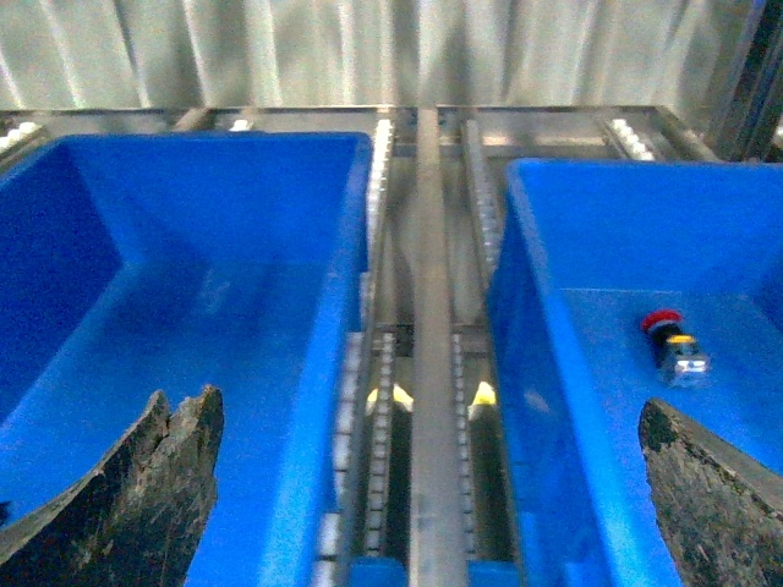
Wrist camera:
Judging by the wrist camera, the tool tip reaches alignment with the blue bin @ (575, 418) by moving down.
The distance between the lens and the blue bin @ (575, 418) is 26.2 cm.
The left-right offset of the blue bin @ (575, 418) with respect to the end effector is 9.1 cm to the right.
